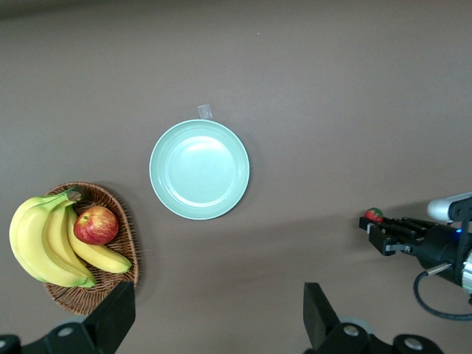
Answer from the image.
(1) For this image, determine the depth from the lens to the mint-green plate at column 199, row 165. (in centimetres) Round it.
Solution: approximately 58 cm
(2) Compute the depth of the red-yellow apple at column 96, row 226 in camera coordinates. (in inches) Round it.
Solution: approximately 21 in
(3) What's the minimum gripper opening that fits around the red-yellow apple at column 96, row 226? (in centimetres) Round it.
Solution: approximately 7 cm
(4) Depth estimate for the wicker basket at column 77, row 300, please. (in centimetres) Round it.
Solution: approximately 60 cm
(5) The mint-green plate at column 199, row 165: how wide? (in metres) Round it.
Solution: approximately 0.20 m
